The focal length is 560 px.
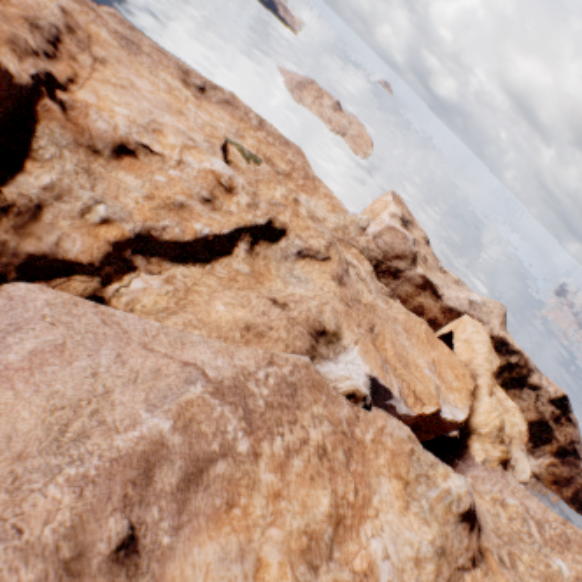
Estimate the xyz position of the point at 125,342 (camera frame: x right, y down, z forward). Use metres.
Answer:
(-6.70, 2.15, 24.73)

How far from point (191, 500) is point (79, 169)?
19.6m

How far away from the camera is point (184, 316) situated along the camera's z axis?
99.2 feet

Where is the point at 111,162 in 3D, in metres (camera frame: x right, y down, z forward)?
(-10.26, -7.60, 35.00)

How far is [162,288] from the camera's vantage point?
1230 inches

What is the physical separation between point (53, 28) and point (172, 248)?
49.9 feet

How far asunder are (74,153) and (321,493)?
21.9m

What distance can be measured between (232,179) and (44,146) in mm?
13229

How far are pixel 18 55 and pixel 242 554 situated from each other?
25.7 metres

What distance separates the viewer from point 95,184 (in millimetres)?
31899

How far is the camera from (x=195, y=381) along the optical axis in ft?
74.8

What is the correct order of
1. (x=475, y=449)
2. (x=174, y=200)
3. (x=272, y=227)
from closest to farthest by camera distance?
(x=174, y=200) → (x=272, y=227) → (x=475, y=449)

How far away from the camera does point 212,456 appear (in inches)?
822

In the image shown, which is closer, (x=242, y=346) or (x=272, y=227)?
(x=242, y=346)

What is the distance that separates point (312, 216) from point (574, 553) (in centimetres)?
3567

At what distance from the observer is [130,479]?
714 inches

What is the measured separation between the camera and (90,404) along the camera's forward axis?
20.5m

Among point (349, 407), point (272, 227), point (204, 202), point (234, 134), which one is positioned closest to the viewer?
point (349, 407)

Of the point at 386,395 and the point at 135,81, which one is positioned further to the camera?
the point at 135,81

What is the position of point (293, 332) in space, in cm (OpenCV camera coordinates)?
(33, 229, 3168)

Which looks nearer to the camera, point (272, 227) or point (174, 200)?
point (174, 200)

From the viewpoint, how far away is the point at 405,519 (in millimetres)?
27266

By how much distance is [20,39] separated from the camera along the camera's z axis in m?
30.3
